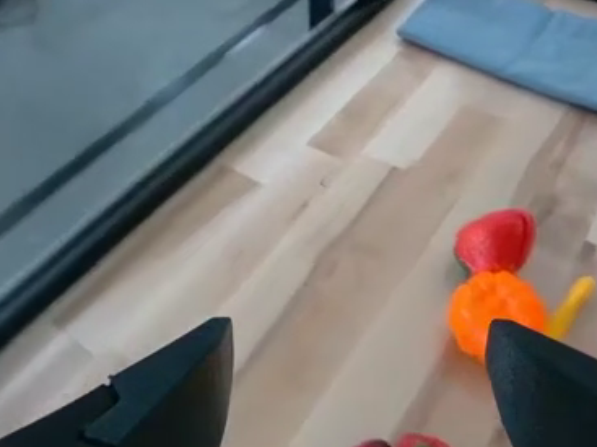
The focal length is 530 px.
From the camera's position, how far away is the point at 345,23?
53.0cm

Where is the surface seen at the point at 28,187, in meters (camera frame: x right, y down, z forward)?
(-0.850, -0.111, 1.684)

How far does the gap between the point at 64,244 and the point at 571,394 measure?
13.84 inches

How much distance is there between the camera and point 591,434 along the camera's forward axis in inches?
2.76

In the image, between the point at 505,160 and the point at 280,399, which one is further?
the point at 505,160

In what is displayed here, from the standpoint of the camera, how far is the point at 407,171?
408 millimetres

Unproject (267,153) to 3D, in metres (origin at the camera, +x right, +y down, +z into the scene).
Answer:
(-0.025, -0.056, 0.432)

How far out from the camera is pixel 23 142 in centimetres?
183.3

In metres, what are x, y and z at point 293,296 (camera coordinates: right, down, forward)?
(-0.003, 0.048, 0.340)

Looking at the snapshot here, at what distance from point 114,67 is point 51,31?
1.513ft

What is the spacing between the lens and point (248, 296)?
34.2cm

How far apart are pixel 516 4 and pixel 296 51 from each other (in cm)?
23.0

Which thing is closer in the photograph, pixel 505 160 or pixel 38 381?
pixel 38 381

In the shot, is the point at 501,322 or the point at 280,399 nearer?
the point at 501,322

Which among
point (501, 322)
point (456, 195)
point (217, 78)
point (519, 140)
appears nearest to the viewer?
point (501, 322)

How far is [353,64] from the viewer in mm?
508

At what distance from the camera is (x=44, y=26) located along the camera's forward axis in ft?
7.628

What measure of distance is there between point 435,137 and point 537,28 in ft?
0.608

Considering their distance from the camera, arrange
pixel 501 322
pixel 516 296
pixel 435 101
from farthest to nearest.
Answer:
pixel 435 101 > pixel 516 296 > pixel 501 322

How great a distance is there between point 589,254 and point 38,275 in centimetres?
36.3

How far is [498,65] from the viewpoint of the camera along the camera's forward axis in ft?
1.558

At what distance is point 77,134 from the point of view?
6.033 feet

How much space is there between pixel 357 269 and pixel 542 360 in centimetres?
26.7
